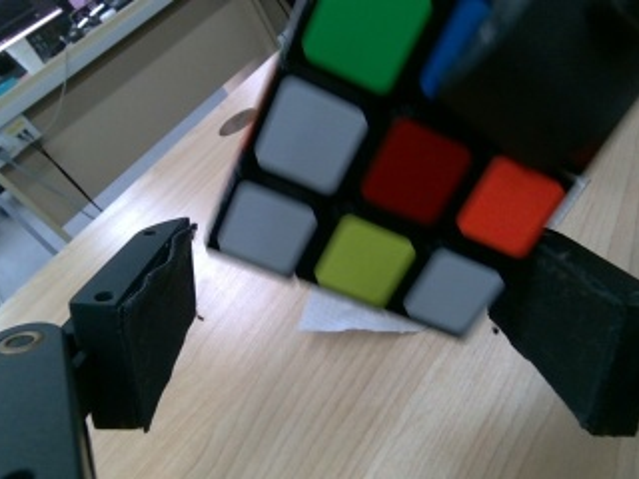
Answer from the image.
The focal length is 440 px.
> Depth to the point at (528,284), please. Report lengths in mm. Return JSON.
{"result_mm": 83}
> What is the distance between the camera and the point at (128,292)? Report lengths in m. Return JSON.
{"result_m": 0.071}
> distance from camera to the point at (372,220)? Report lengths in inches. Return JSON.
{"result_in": 3.6}
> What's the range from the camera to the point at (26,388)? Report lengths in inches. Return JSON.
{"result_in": 2.1}
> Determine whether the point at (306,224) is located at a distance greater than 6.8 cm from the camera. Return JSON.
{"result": true}
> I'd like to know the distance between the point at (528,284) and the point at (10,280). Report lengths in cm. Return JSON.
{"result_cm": 268.3}
